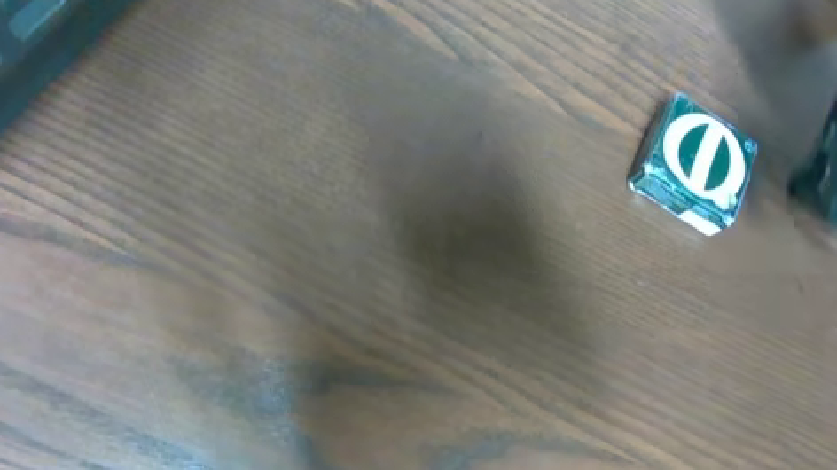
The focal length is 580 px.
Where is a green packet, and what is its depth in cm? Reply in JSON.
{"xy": [697, 155], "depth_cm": 33.4}
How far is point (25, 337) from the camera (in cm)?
23.9
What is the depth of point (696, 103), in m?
0.343
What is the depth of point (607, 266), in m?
0.327
